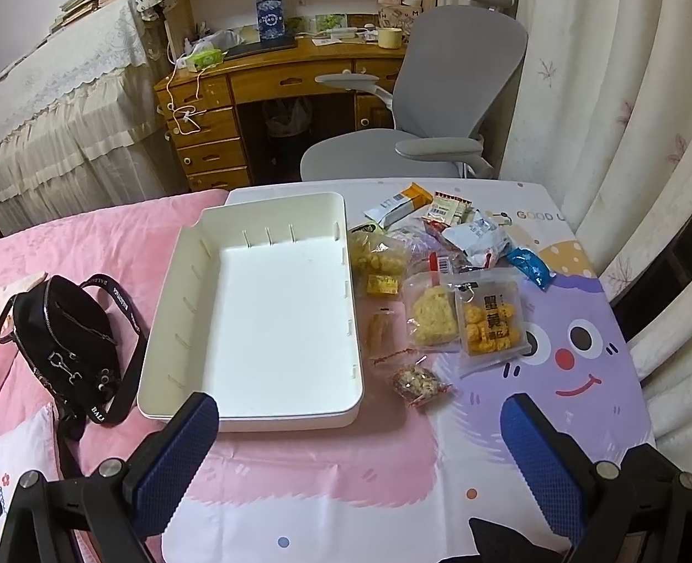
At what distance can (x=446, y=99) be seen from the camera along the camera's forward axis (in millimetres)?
841

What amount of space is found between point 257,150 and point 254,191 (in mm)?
1031

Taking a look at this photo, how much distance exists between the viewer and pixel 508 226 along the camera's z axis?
54.6cm

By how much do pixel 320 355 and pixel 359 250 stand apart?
14.7cm

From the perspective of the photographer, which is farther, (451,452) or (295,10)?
(295,10)

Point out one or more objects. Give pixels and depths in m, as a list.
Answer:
- black handbag (65, 346): 0.437 m
- orange cracker pack (491, 327): 0.377 m
- wooden desk (259, 92): 1.164 m
- cartoon-print table mat (551, 396): 0.359 m
- yellow puffed-snack pack (433, 316): 0.410 m
- grey office chair (430, 108): 0.904 m

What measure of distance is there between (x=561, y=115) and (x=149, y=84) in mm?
1519

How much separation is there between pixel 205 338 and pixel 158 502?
406 mm

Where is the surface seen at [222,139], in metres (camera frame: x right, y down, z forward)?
(-0.535, -0.616, 1.320)

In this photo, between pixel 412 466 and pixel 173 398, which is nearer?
pixel 412 466

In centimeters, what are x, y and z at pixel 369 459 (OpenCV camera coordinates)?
(2.5, 19.2, 33.5)

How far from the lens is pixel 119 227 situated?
799 millimetres

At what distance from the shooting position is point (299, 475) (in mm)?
326

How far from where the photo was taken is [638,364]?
356 mm

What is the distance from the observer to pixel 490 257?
0.444 m

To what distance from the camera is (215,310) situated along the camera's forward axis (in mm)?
469

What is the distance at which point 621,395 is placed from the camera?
342 millimetres

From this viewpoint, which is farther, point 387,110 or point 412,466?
point 387,110
